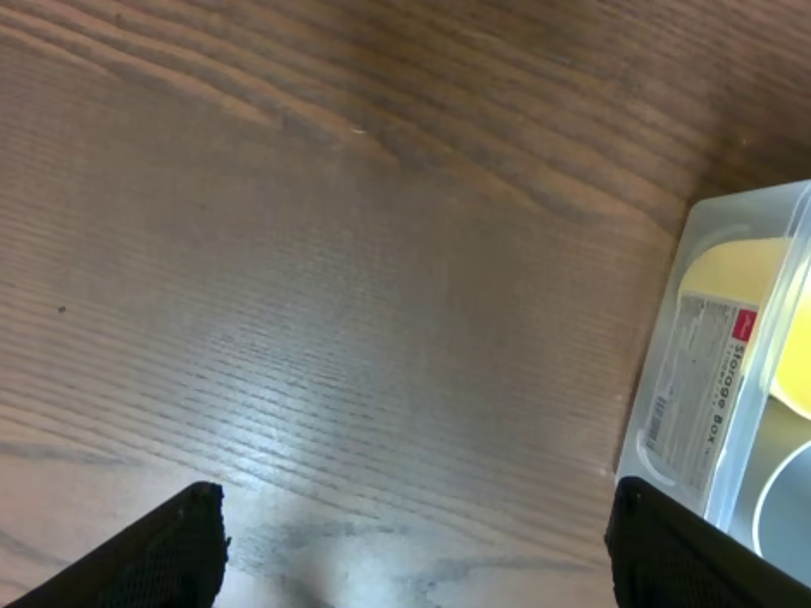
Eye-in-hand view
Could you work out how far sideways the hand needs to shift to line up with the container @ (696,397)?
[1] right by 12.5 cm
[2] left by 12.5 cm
[1] right by 12.5 cm

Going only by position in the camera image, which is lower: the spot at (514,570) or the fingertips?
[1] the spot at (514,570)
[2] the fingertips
[1] the spot at (514,570)

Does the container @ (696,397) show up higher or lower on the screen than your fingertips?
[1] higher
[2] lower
[1] higher

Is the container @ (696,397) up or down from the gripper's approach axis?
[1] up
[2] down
[2] down

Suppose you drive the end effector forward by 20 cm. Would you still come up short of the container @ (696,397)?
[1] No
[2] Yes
[1] No

